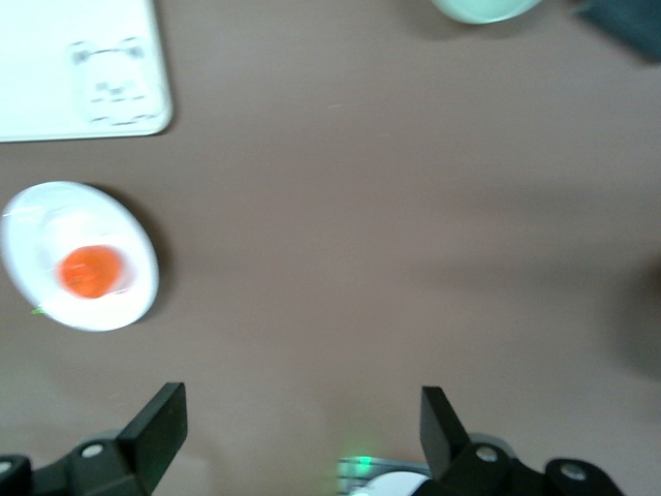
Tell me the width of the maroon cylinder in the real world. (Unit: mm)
not visible
How wide is the orange, for grasping purposes? (Unit: mm)
78 mm
Give the pixel coordinates of a plate.
(41, 222)
